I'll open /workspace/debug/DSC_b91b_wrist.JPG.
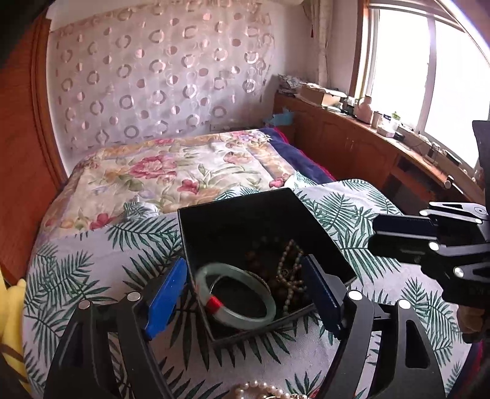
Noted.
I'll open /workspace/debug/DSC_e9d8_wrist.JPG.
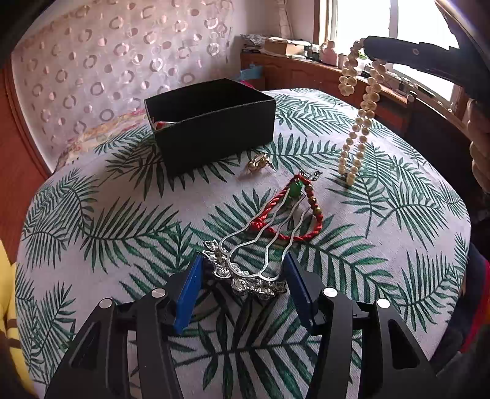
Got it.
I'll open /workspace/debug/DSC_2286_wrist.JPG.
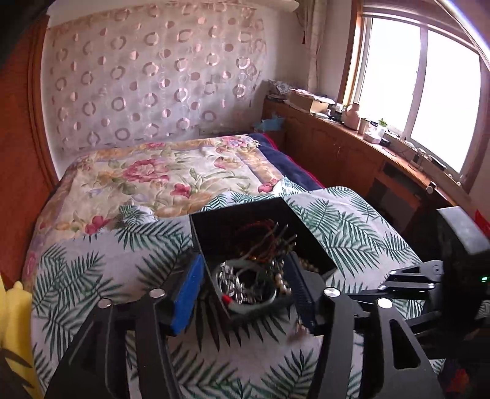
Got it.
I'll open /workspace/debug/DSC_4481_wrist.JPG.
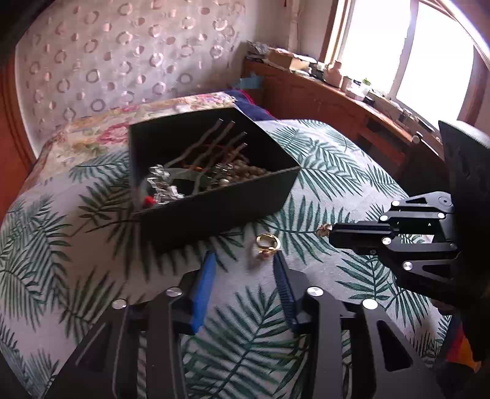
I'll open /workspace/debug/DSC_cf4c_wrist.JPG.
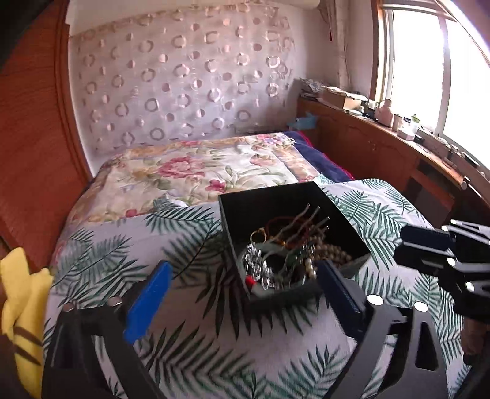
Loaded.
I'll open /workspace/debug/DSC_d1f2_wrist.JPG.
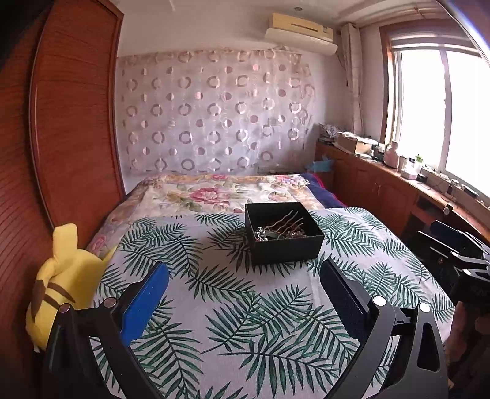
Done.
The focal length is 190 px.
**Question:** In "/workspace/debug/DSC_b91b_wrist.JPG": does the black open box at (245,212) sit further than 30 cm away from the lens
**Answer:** Nope.

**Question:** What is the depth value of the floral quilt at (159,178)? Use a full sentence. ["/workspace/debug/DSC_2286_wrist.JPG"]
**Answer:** The floral quilt at (159,178) appears at a camera distance of 85.2 cm.

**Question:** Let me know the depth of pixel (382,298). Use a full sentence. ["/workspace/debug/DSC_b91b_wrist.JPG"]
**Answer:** In camera coordinates, pixel (382,298) has a depth of 16.5 cm.

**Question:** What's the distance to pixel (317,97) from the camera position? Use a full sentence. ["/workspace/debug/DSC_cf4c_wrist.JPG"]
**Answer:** Pixel (317,97) sits 163.5 cm from the camera.

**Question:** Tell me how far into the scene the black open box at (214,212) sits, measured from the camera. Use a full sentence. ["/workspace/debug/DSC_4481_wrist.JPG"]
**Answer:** Measured from the camera, the black open box at (214,212) is 13.3 cm away.

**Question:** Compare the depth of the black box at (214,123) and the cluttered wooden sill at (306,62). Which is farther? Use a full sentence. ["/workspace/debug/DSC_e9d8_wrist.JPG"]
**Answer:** Checking the black box at (214,123) against the cluttered wooden sill at (306,62), the farther from the camera turns out to be the cluttered wooden sill.

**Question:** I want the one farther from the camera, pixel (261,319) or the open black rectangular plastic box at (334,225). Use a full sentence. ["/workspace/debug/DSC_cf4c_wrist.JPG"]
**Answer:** As for pixel (261,319) and the open black rectangular plastic box at (334,225), the farther away is the open black rectangular plastic box at (334,225).

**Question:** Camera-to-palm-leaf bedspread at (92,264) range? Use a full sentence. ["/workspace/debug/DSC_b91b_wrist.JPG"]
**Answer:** The picture puts the palm-leaf bedspread at (92,264) at a depth of 17.3 cm.

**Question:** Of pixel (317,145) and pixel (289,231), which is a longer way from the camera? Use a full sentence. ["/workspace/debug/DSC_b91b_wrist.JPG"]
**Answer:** Of pixel (317,145) and pixel (289,231), the one sitting further away is pixel (317,145).

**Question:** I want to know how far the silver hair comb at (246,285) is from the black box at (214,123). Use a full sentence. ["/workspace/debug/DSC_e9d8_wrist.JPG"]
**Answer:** The 3D distance between the silver hair comb at (246,285) and the black box at (214,123) comes to 13.9 cm.

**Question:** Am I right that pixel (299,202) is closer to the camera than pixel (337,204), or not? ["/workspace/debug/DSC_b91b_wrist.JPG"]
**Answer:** Yep.

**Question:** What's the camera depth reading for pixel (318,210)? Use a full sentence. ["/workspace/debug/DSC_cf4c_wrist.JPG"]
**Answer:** The depth of pixel (318,210) is 22.9 cm.

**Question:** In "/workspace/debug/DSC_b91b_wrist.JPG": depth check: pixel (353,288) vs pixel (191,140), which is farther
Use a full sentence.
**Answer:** Out of pixel (353,288) and pixel (191,140), the one further from the camera is pixel (191,140).

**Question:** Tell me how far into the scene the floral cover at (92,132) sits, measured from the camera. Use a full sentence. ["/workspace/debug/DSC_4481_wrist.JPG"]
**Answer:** The picture puts the floral cover at (92,132) at a depth of 74.5 cm.

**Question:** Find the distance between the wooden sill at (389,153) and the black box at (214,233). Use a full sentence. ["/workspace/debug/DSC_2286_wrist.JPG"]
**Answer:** The straight-line distance between the wooden sill at (389,153) and the black box at (214,233) is 142.2 cm.

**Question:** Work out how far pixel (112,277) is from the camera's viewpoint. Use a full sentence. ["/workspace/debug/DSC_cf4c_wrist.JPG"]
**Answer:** As far as I can tell, pixel (112,277) is 18.4 cm from the camera.

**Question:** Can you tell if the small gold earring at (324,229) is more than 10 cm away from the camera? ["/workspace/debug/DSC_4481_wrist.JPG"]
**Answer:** Yep.

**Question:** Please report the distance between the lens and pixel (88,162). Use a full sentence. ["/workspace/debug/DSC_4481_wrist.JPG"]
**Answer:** Measured from the camera, pixel (88,162) is 19.6 cm away.

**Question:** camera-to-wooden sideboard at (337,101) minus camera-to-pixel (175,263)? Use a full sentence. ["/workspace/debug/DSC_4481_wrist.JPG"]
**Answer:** Behind pixel (175,263), at a greater camera distance, sits the wooden sideboard at (337,101), by 92.5 cm.

